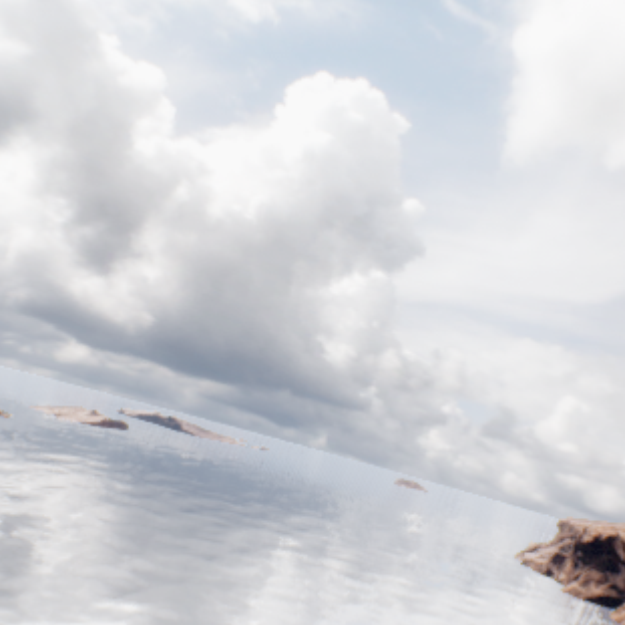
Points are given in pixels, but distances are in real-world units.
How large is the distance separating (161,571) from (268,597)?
10534mm

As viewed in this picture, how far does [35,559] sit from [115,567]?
23.4 ft

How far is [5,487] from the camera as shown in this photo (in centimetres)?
8024

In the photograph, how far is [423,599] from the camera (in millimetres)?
78294

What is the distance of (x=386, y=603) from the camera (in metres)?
71.6

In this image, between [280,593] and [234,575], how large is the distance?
5482 millimetres

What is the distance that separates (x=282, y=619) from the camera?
56.5 m

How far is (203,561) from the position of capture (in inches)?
2727

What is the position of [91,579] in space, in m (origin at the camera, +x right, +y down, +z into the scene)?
(-18.42, 22.74, 54.20)

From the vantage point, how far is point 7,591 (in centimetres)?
4678

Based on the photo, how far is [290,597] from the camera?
210 ft

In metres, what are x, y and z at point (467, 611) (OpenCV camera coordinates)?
(19.16, 37.30, 77.98)

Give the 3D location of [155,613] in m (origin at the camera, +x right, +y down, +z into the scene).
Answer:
(-12.07, 23.72, 50.02)

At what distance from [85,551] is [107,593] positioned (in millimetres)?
11397

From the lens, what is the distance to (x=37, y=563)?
5468 centimetres

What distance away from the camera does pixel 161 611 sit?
50785mm
